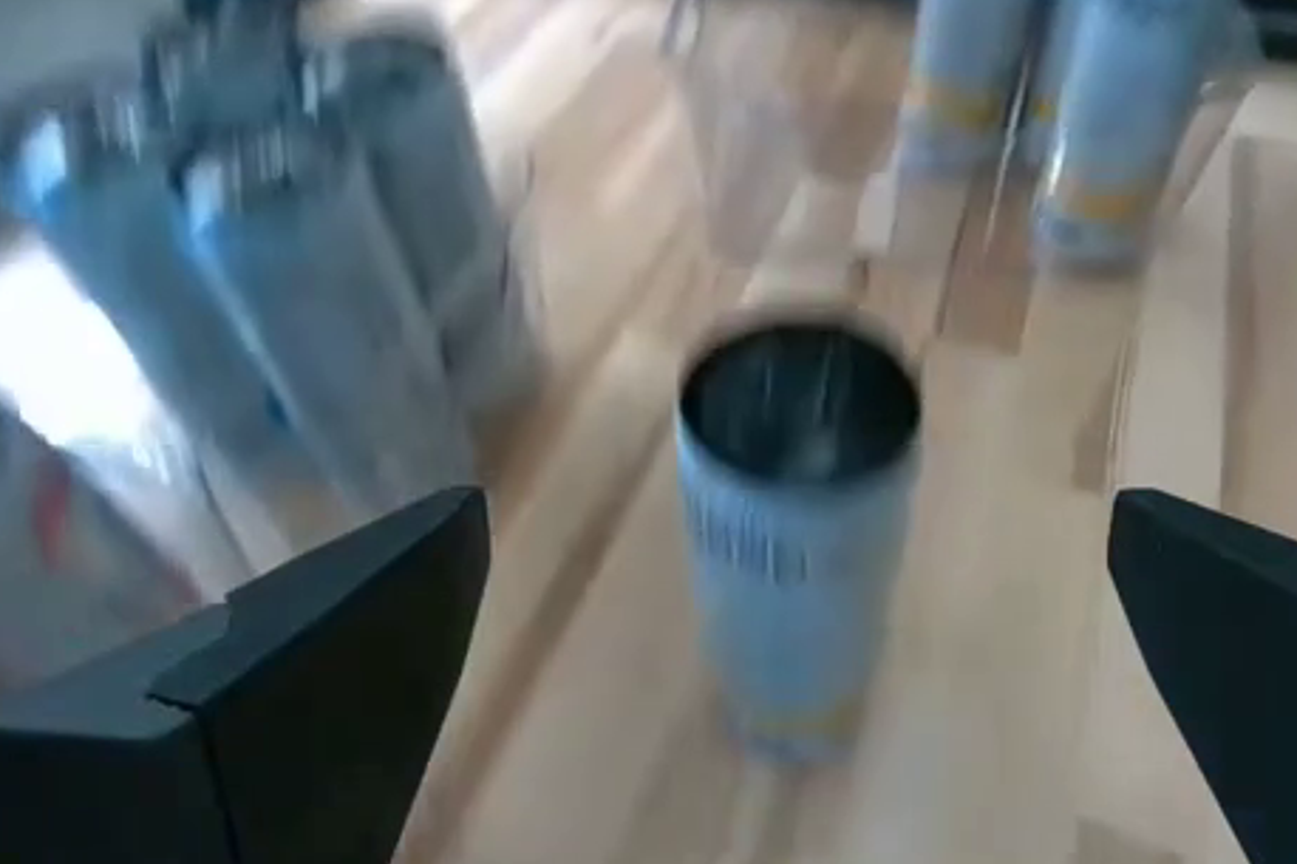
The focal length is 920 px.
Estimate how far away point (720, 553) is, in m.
0.21
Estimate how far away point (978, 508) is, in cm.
36.1
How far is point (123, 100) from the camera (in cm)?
28.7
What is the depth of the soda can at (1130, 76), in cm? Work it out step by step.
Actual size ≈ 5.2 cm
Edges: (1070, 61), (1199, 94)
Size in pixels = √((1199 - 1070)² + (94 - 61)²) = 133 px
Distance from the camera = focal length · actual size / size in pixels = 920 · 5.2 / 133 = 36.0 cm
